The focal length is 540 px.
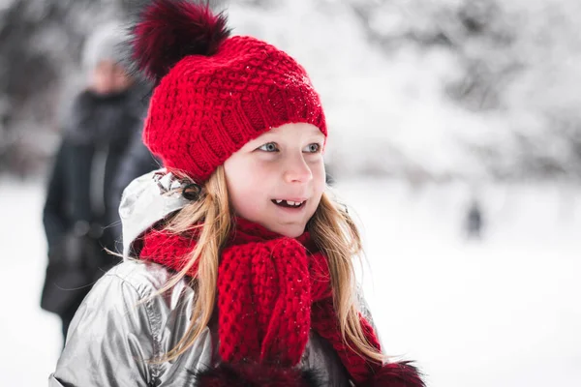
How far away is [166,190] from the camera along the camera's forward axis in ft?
4.27

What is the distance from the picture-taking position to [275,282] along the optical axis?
1158mm

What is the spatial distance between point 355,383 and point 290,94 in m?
0.71

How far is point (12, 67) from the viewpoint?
14.6 metres

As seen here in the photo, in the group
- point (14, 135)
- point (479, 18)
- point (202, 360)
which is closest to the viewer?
point (202, 360)

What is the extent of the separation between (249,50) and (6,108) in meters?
16.6

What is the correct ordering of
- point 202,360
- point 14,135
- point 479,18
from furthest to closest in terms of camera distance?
point 14,135
point 479,18
point 202,360

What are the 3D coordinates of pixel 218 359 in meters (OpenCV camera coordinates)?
(-0.15, 0.36, 1.15)

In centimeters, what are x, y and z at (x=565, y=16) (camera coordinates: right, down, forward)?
(488, -314, 956)

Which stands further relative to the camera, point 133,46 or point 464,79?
point 464,79

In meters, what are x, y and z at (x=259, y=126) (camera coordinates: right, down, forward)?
(-0.07, -0.16, 1.25)

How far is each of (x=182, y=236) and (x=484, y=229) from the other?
32.3 feet

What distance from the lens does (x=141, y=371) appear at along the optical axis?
3.69ft

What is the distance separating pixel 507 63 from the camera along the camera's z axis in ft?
33.1

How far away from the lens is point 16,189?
1526 centimetres

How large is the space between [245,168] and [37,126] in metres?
17.0

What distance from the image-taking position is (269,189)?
1240mm

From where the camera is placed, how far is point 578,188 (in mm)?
12180

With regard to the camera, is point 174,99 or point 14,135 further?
point 14,135

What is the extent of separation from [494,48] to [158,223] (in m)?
9.86

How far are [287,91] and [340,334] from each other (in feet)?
1.97

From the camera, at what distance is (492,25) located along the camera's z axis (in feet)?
31.3
